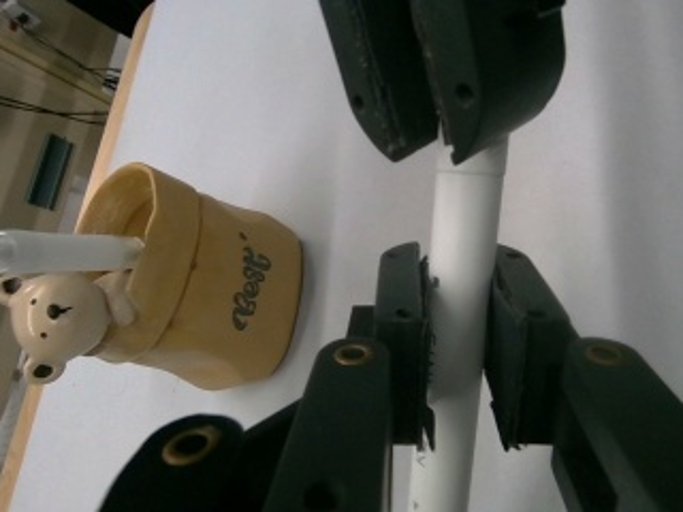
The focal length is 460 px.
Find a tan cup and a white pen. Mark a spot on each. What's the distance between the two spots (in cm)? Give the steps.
Tan cup: pixel (214, 282), depth ~ 17.8 cm
White pen: pixel (16, 250), depth ~ 11.4 cm
Difference in the image plane ~ 2.7 cm
Depth difference = 17.8 - 11.4 = 6.4 cm
Distance = sqrt(difference in the image plane**2 + depth difference**2) = sqrt(2.7**2 + 6.4**2) = 6.9 cm
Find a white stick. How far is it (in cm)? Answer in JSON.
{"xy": [468, 182], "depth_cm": 7.5}
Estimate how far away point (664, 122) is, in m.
0.148
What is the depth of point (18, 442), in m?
0.389
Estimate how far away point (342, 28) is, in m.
0.076
